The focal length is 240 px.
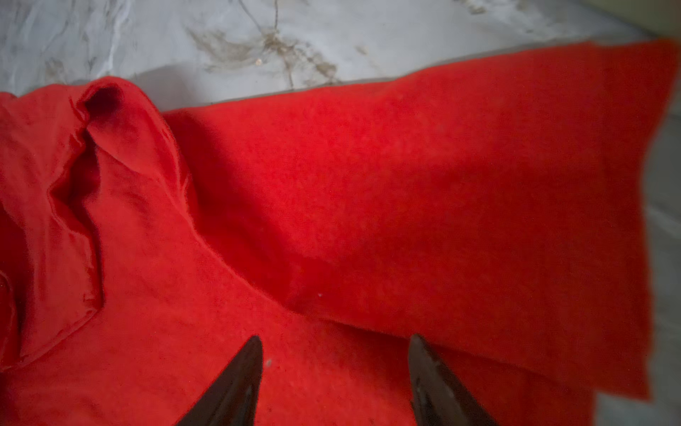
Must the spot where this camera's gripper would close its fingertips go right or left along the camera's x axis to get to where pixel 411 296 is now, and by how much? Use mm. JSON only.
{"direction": "right", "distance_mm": 33}

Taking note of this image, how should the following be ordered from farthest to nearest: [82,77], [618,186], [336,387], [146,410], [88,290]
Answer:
[82,77]
[88,290]
[146,410]
[336,387]
[618,186]

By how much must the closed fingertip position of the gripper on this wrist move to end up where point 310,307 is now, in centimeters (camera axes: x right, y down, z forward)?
(-1.1, -0.8, 1.8)

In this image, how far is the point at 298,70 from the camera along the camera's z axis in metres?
0.138

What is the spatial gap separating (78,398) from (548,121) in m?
0.319

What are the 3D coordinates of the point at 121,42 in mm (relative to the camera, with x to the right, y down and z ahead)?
(-188, -138, 209)

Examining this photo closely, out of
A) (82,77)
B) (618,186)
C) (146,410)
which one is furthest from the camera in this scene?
(82,77)

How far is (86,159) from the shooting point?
0.639 feet

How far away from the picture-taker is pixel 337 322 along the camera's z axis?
4.38 inches

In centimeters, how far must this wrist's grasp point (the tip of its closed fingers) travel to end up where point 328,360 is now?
2.2

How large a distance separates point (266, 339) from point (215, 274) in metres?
0.047

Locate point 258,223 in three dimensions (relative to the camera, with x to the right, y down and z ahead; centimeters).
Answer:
(-4.3, 0.7, 13.2)

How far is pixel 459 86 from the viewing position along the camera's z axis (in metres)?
0.100

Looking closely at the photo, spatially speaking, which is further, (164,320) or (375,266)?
(164,320)

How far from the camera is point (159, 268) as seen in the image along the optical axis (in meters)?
0.156

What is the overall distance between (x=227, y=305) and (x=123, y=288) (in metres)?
0.094

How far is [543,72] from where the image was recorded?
0.297 ft

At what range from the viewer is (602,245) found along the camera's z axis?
8.0 cm

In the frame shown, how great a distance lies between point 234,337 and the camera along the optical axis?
0.427 feet

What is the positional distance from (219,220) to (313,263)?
6.0cm

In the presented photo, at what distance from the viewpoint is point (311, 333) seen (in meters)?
0.115

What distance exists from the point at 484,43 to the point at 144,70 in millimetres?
239

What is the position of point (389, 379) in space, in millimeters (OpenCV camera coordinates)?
(23, 67, 101)

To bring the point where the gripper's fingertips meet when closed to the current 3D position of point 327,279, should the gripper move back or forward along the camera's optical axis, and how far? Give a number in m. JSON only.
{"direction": "forward", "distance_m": 0.020}

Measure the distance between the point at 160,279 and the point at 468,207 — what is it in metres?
0.182

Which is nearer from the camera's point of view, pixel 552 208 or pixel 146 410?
pixel 552 208

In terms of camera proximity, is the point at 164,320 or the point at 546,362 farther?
the point at 164,320
